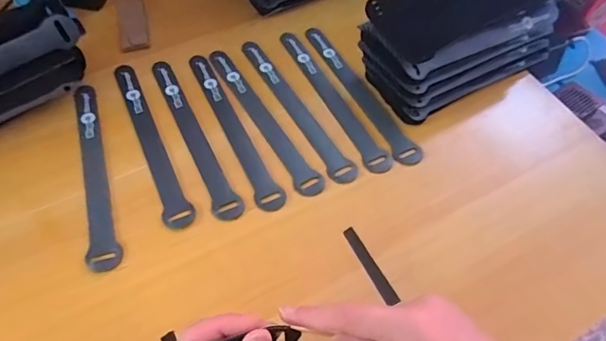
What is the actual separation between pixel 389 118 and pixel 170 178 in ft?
0.727

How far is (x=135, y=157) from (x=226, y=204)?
103 millimetres

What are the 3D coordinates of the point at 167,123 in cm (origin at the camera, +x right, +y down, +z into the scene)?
(-13.4, -4.7, 45.5)

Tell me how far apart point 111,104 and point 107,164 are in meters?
0.074

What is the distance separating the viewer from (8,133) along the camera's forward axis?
1.430 feet

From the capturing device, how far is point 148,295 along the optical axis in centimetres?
36.3

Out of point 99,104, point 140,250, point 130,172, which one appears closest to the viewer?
point 140,250

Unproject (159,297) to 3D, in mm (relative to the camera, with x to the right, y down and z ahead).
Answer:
(-114, 101, 365)

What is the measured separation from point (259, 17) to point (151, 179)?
24.7cm

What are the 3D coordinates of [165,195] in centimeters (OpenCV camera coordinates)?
(-12.2, 2.2, 40.8)

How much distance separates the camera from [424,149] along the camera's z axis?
0.449 m

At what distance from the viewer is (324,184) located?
0.418m

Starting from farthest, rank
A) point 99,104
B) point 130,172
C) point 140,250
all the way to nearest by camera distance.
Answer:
point 99,104 > point 130,172 > point 140,250

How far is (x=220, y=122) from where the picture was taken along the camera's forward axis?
45.8 centimetres

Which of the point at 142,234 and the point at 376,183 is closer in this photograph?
the point at 142,234

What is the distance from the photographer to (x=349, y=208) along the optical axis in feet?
1.323

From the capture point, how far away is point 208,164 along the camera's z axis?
42.7 centimetres

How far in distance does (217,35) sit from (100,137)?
0.178m

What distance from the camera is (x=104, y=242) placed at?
1.239 feet

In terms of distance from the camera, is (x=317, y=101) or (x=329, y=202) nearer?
(x=329, y=202)

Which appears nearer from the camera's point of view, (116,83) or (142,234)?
(142,234)

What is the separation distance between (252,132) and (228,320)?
0.220 meters

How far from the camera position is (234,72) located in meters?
0.498
